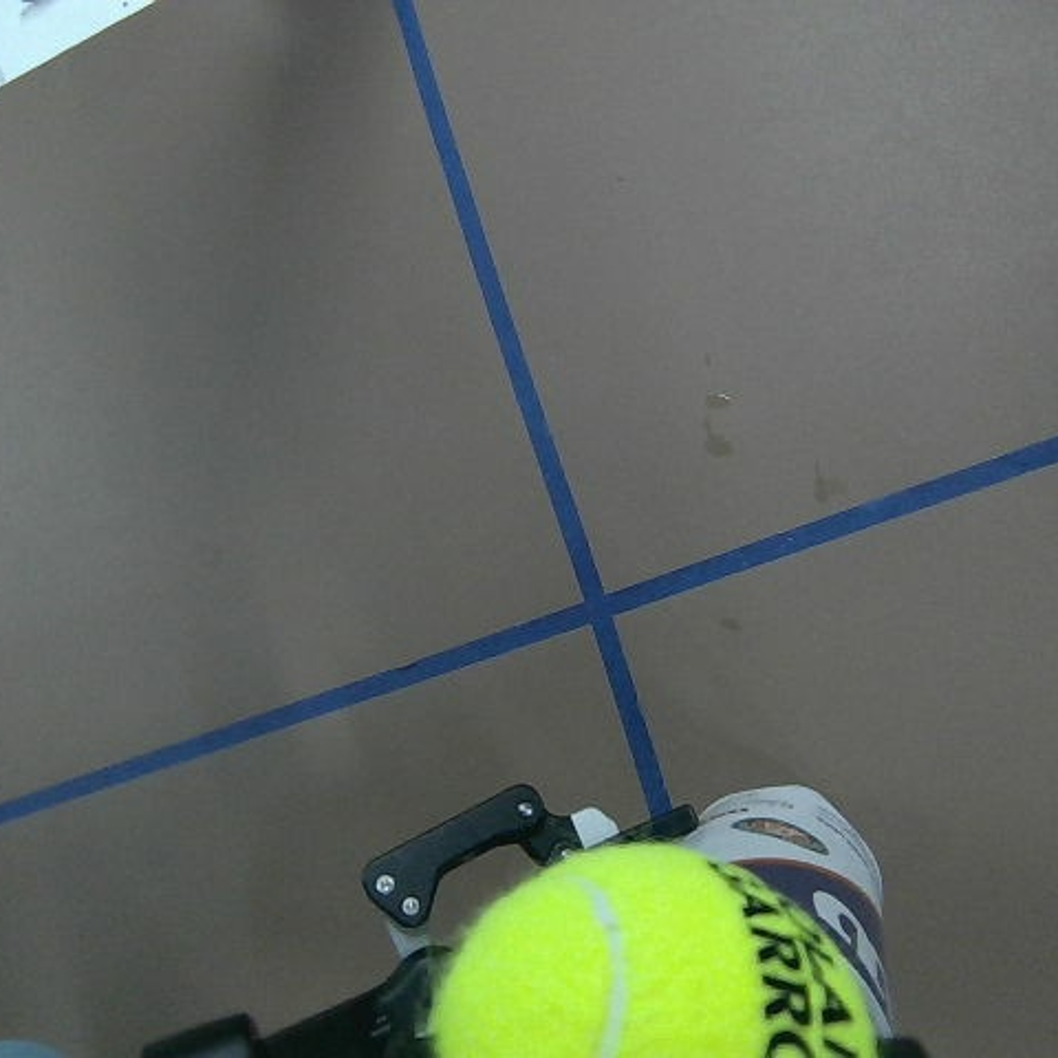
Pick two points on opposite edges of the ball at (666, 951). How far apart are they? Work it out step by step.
True span ≈ 5.2 cm
Edges: (457, 951), (838, 951)
Span in pixels = 838 - 457 = 381 px
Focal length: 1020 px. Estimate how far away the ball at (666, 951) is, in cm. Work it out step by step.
Depth = focal length × true span / span in pixels = 1020 × 5.2 / 381 = 13.9 cm
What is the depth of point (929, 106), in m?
0.44
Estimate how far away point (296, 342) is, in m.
0.51
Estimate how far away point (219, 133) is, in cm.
53.9
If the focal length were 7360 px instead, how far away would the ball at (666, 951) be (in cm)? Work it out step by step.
Depth = focal length × true span / span in pixels = 7360 × 5.2 / 381 = 100.5 cm
